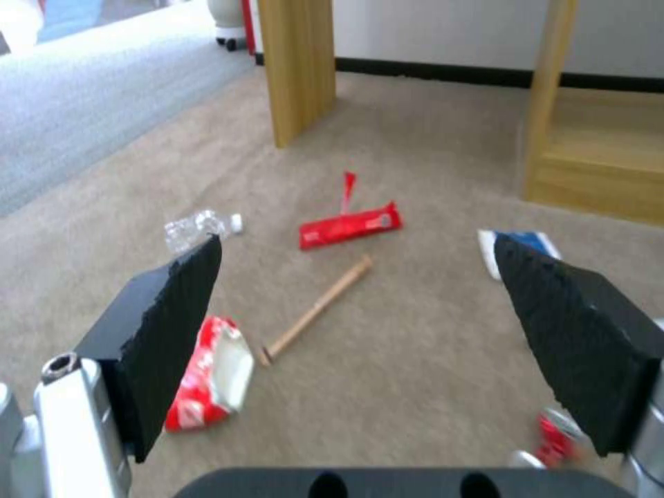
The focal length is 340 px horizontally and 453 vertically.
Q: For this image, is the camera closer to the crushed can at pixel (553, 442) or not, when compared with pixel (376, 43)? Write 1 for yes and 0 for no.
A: 1
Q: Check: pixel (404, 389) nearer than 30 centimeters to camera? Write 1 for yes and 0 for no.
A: 0
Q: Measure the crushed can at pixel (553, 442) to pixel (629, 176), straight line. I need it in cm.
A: 49.5 centimeters.
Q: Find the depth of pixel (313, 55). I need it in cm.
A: 110.6 centimeters.
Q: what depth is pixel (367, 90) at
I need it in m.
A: 1.315 meters.
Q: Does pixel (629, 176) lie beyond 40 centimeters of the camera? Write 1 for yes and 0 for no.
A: 1
